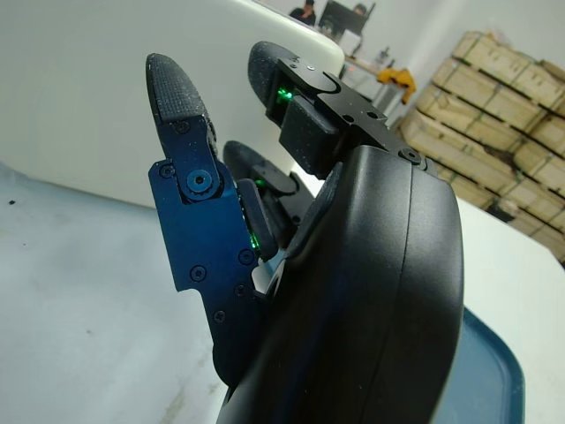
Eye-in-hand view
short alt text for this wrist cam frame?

Black robotic gripper above a pale work surface

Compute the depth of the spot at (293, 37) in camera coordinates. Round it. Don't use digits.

Fifteen centimetres

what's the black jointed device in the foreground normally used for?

Gripping and handling objects

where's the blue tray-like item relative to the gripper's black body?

It's on the white surface, to the right of the gripper body and partly hidden behind it.

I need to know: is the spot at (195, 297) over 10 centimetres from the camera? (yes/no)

Yes

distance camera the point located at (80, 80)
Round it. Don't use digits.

Sixteen centimetres

